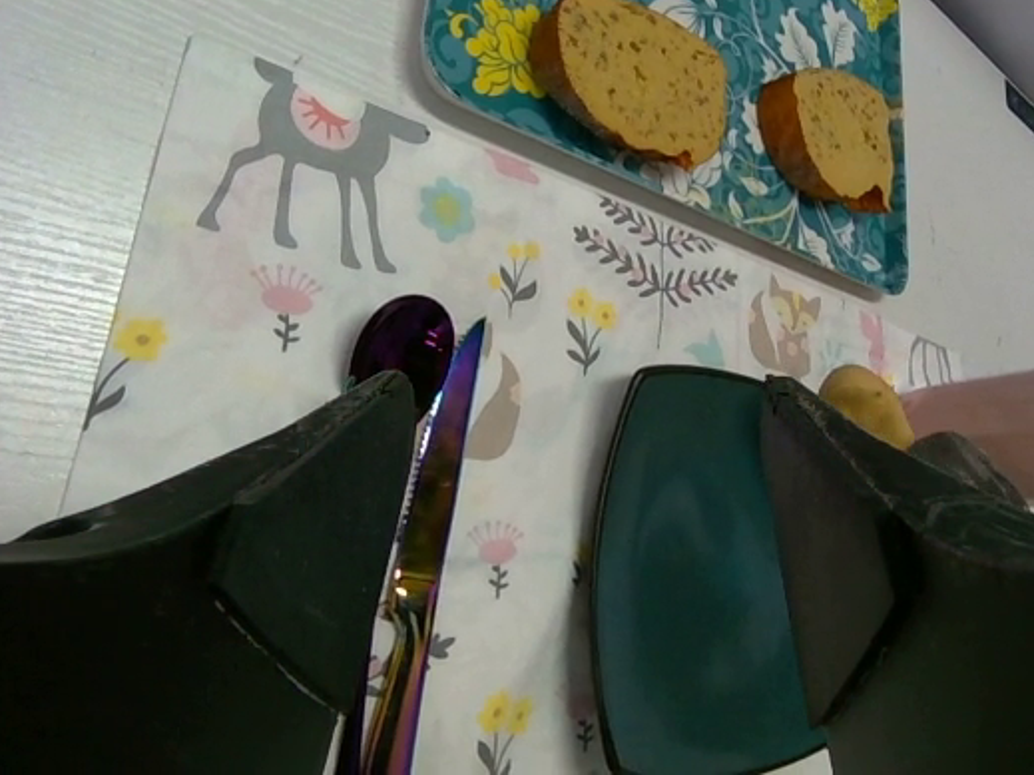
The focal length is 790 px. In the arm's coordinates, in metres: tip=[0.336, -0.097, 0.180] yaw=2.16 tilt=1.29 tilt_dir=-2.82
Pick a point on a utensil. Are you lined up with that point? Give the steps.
Utensil: at (421, 544)
Where the gripper would land if lowered vertically: (271, 455)
Gap right in the image ≈ 0.058 m
Gap up in the image ≈ -0.029 m
Image right, in the arm's axes = (cos(yaw), sin(yaw)) = (cos(2.16), sin(2.16)) = (-0.556, 0.831)
Image up, in the arm's axes = (-sin(yaw), cos(yaw)) = (-0.831, -0.556)
Move = gap right × image right + gap up × image up = 0.058 × (-0.556, 0.831) + (-0.029) × (-0.831, -0.556) = (-0.008, 0.064) m
Goal = tip + move = (0.336, -0.097) + (-0.008, 0.064) = (0.328, -0.033) m
Length of the move = √((-0.008)² + 0.064²) = 0.064 m
Lined up (within 0.02 m)? 0.064 ≥ 0.02, so no
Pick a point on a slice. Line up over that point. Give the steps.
Slice: at (616, 62)
Where the gripper would land if lowered vertically: (271, 455)
Gap right in the image ≈ 0.120 m
Gap up in the image ≈ 0.190 m
Image right, in the arm's axes = (cos(yaw), sin(yaw)) = (cos(2.16), sin(2.16)) = (-0.556, 0.831)
Image up, in the arm's axes = (-sin(yaw), cos(yaw)) = (-0.831, -0.556)
Move = gap right × image right + gap up × image up = 0.120 × (-0.556, 0.831) + 0.190 × (-0.831, -0.556) = (-0.225, -0.006) m
Goal = tip + move = (0.336, -0.097) + (-0.225, -0.006) = (0.111, -0.103) m
Length of the move = √((-0.225)² + (-0.006)²) = 0.225 m
Lined up to begin with (within 0.02 m)? 0.225 ≥ 0.02, so no
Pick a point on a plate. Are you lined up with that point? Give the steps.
Plate: at (700, 694)
Where the gripper would land if lowered vertically: (271, 455)
Gap right in the image ≈ 0.195 m
Gap up in the image ≈ -0.093 m
Image right, in the arm's axes = (cos(yaw), sin(yaw)) = (cos(2.16), sin(2.16)) = (-0.556, 0.831)
Image up, in the arm's axes = (-sin(yaw), cos(yaw)) = (-0.831, -0.556)
Move = gap right × image right + gap up × image up = 0.195 × (-0.556, 0.831) + (-0.093) × (-0.831, -0.556) = (-0.031, 0.214) m
Goal = tip + move = (0.336, -0.097) + (-0.031, 0.214) = (0.305, 0.117) m
Length of the move = √((-0.031)² + 0.214²) = 0.216 m
Lined up (within 0.02 m)? 0.216 ≥ 0.02, so no
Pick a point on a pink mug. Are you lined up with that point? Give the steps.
Pink mug: at (1033, 421)
Where the gripper would land if lowered vertically: (271, 455)
Gap right in the image ≈ 0.376 m
Gap up in the image ≈ 0.039 m
Image right, in the arm's axes = (cos(yaw), sin(yaw)) = (cos(2.16), sin(2.16)) = (-0.556, 0.831)
Image up, in the arm's axes = (-sin(yaw), cos(yaw)) = (-0.831, -0.556)
Move = gap right × image right + gap up × image up = 0.376 × (-0.556, 0.831) + 0.039 × (-0.831, -0.556) = (-0.241, 0.291) m
Goal = tip + move = (0.336, -0.097) + (-0.241, 0.291) = (0.095, 0.194) m
Length of the move = √((-0.241)² + 0.291²) = 0.378 m
Lined up (within 0.02 m)? 0.378 ≥ 0.02, so no
